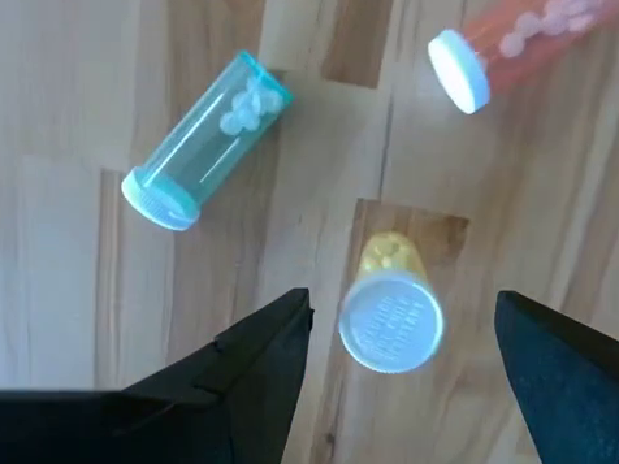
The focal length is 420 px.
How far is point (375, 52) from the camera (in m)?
0.146
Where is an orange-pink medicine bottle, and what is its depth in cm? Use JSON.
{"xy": [484, 56], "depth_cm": 14.2}
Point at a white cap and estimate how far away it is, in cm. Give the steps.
Pixel: (455, 63)
Endpoints: (440, 32), (478, 108)
Size in pixels = sqrt((478 - 440)^2 + (108 - 32)^2) = 85 px
Actual size: about 2.7 cm
Depth = focal length * actual size / size in pixels = 420 * 2.7 / 85 = 13.3 cm
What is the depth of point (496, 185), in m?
0.154
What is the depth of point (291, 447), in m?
0.181
